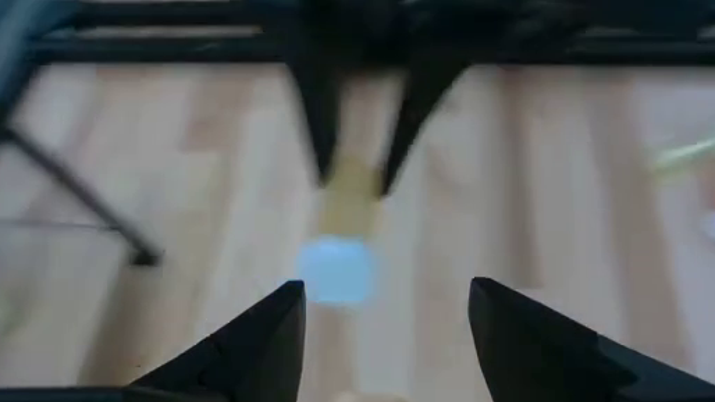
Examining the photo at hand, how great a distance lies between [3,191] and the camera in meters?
0.39

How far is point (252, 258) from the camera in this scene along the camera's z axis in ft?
1.12

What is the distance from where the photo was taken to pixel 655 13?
0.386 ft

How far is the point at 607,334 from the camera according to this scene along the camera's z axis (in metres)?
0.30

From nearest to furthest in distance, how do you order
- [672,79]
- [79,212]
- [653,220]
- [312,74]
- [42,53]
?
[312,74] → [653,220] → [79,212] → [672,79] → [42,53]

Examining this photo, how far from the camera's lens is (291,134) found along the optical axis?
0.40 meters

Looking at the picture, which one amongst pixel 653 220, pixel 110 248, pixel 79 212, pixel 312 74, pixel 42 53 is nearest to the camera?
pixel 312 74

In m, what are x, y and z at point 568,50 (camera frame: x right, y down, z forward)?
(0.186, -0.132, 0.407)

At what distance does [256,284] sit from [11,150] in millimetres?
284

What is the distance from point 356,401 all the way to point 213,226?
0.574 ft

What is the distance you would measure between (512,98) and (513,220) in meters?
0.12

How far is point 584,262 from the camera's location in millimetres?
323

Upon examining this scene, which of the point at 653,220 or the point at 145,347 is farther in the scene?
the point at 653,220

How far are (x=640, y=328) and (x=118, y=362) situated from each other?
35.7 cm

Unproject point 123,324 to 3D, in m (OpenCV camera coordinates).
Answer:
(-0.172, 0.091, 0.320)

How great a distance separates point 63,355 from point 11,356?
0.03 meters

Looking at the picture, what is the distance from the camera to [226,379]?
5.9 centimetres

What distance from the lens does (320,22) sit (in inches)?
5.84

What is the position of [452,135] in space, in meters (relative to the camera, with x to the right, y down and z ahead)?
(0.081, -0.055, 0.388)

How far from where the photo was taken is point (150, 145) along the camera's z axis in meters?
0.41

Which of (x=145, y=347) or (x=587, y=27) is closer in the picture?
(x=145, y=347)

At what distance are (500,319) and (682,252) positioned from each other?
309 millimetres
